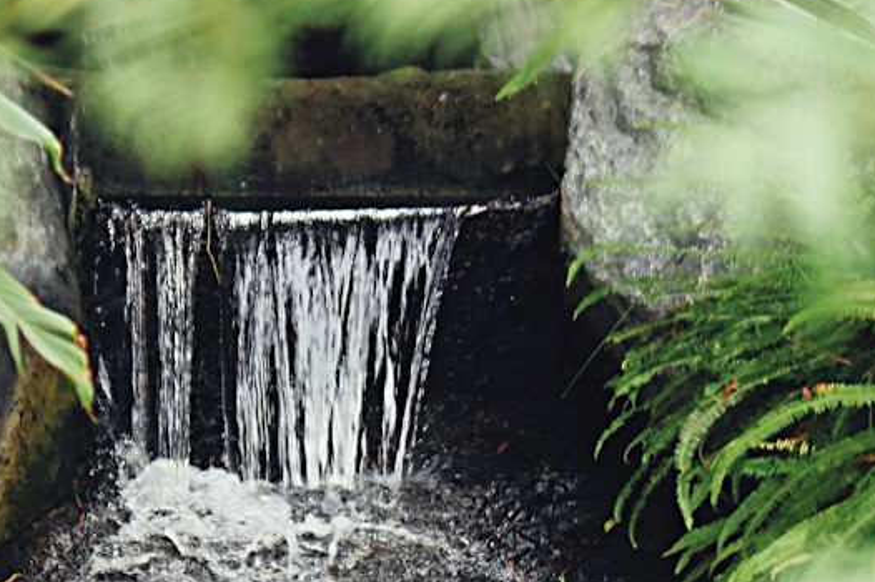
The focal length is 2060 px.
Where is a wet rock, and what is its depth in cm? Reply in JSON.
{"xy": [371, 145], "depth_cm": 400.4}
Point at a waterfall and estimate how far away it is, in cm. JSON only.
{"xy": [286, 333], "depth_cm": 351.1}
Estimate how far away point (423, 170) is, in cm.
399.5
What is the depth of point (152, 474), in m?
3.473
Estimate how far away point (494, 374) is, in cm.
348.6
